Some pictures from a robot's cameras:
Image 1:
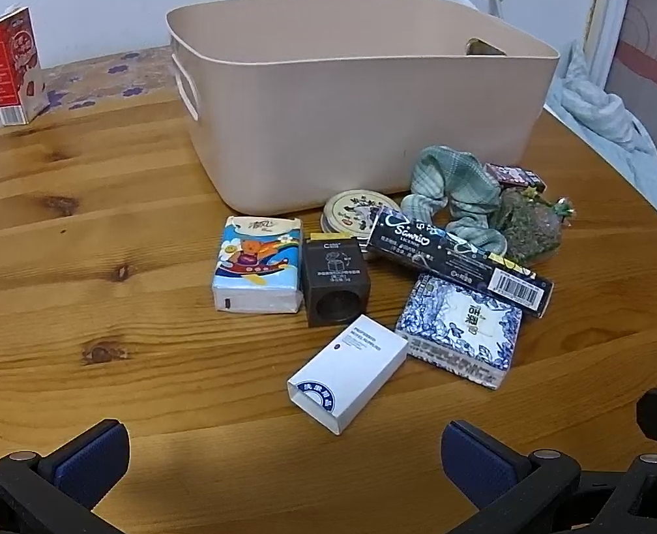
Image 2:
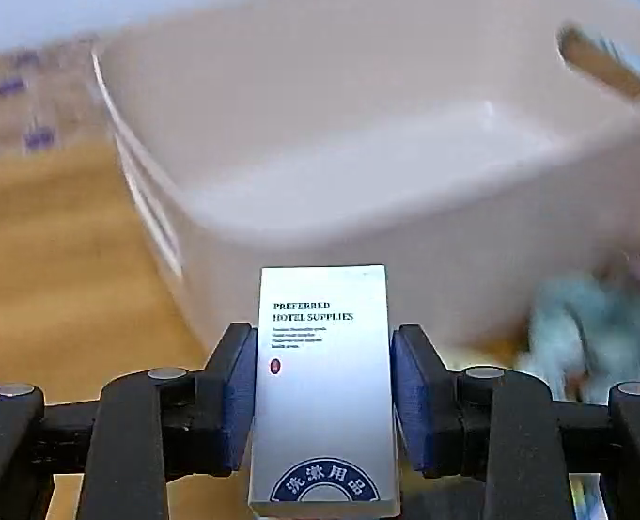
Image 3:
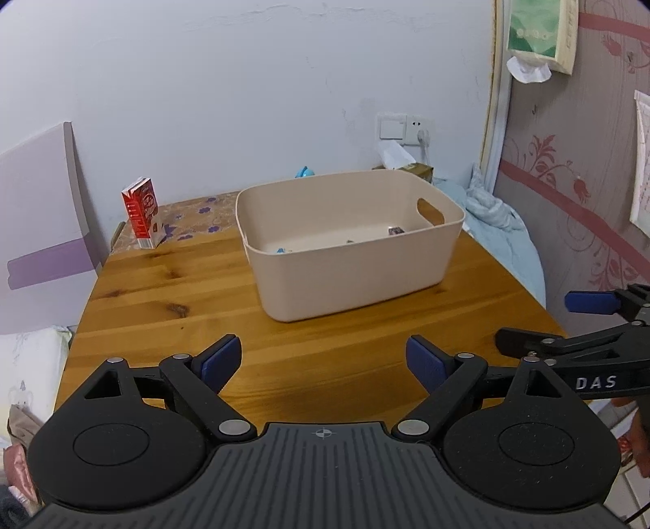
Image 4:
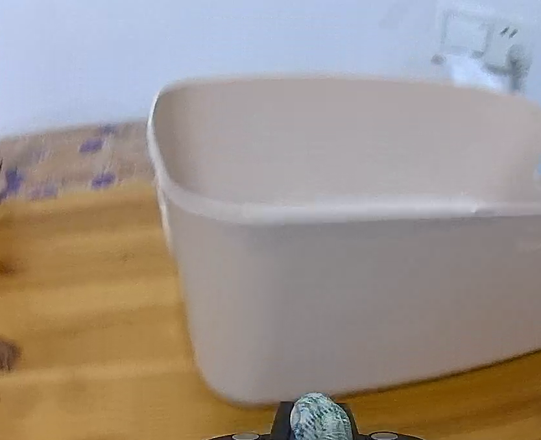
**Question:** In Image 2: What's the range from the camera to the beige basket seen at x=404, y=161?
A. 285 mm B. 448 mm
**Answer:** B

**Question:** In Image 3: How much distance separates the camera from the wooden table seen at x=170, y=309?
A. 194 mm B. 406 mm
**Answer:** B

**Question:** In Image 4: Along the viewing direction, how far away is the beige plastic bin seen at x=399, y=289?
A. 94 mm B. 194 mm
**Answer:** B

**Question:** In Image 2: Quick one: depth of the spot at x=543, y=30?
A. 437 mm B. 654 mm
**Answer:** A

